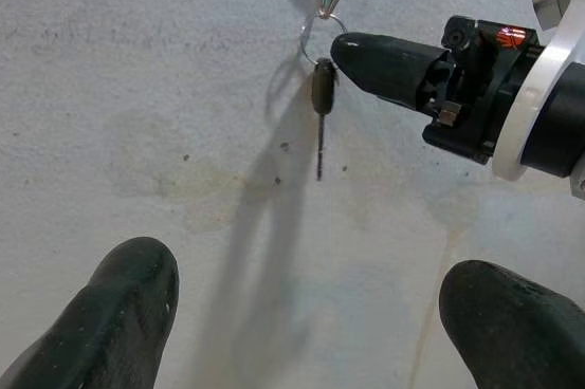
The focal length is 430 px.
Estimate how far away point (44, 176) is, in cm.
26.6
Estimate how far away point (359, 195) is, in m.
0.348
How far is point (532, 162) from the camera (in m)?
0.196
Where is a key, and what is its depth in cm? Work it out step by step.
Location: (324, 78)
Opposite edges: (317, 173), (325, 58)
Size in the image = sqrt((325 - 317)^2 + (173 - 58)^2) = 115 px
Actual size ≈ 8.0 cm
Depth = focal length * actual size / size in the image = 430 * 8.0 / 115 = 29.9 cm
